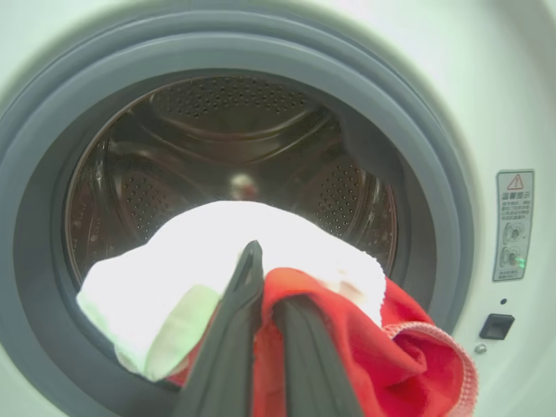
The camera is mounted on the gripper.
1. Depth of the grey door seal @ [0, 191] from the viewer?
14.4 centimetres
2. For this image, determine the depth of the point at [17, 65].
12.4 centimetres
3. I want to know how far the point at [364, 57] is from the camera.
13.7 centimetres
